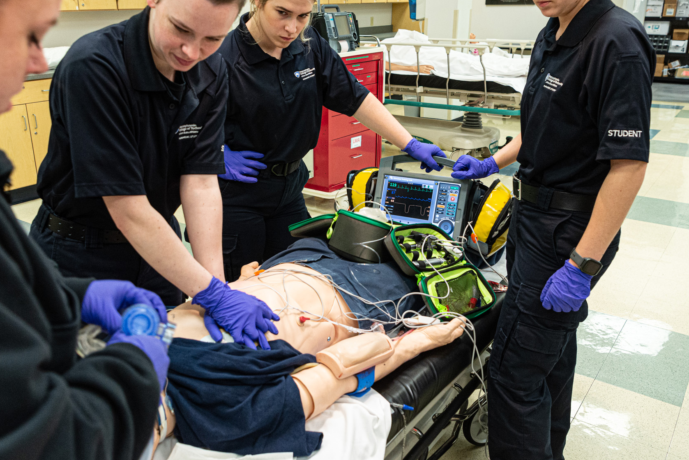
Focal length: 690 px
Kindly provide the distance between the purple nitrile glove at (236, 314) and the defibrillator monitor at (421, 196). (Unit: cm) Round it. Around 98 cm
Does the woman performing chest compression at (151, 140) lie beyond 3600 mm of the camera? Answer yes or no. No
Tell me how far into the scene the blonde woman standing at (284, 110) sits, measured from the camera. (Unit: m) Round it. Around 2.00 m
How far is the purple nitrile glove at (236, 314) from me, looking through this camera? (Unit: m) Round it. Around 1.47 m
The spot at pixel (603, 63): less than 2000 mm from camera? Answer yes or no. Yes
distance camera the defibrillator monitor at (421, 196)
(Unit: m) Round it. Around 2.25 m
